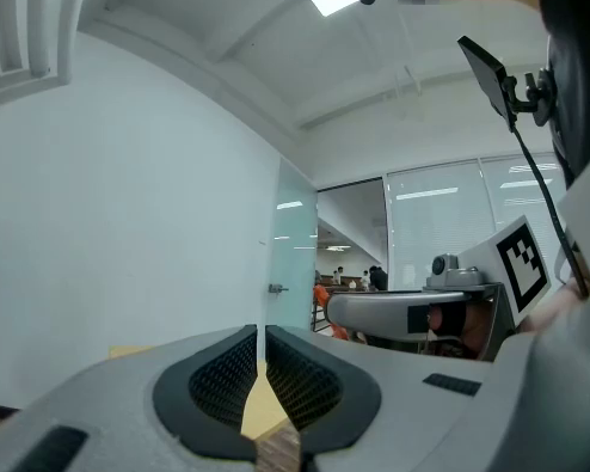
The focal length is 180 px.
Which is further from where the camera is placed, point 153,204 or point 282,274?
point 282,274

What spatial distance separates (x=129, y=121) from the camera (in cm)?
69.3

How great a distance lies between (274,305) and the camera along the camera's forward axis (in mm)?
1563

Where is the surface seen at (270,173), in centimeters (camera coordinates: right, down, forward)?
(-23.6, -63.3, 176.4)

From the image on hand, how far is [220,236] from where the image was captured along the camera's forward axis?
122.7cm

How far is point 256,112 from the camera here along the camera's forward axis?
6.340 feet

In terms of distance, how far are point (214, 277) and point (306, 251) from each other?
3.777 feet

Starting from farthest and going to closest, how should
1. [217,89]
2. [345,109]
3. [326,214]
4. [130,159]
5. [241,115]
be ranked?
[326,214] → [345,109] → [241,115] → [217,89] → [130,159]

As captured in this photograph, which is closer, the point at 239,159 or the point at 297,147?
the point at 239,159

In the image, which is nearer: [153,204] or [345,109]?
[153,204]

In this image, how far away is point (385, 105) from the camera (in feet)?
6.940

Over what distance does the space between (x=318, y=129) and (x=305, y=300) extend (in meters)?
2.480

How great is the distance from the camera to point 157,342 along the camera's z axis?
76.6cm

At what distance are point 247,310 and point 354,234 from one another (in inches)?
128.20

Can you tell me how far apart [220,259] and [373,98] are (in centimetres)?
277.8

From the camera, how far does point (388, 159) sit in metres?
2.022

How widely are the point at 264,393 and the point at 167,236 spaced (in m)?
0.959

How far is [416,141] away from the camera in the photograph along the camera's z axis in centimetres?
187.6

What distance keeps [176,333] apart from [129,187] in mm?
931

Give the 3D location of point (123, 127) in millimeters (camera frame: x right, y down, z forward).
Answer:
(-969, -663, 669)

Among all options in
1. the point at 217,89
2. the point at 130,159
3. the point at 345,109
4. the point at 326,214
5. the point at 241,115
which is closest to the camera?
the point at 130,159

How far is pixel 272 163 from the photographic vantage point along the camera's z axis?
1.819m

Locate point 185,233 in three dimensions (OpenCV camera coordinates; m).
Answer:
(-0.685, -0.017, 1.004)
